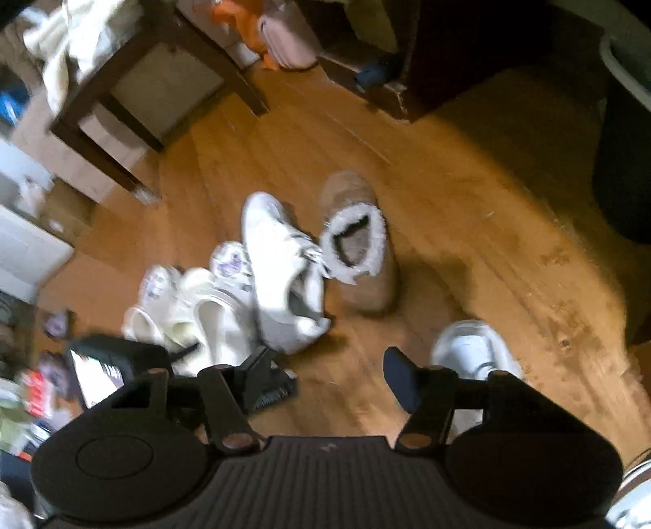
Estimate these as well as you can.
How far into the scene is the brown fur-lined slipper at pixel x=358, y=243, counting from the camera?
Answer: 38.7 centimetres.
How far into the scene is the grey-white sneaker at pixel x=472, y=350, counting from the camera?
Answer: 30.8 centimetres.
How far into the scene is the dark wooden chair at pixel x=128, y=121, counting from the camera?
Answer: 80.5 centimetres.
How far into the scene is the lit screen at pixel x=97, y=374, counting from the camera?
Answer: 13.7 centimetres.
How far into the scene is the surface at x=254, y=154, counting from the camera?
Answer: 66.6 centimetres.
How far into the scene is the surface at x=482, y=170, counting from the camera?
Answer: 41.9 centimetres.
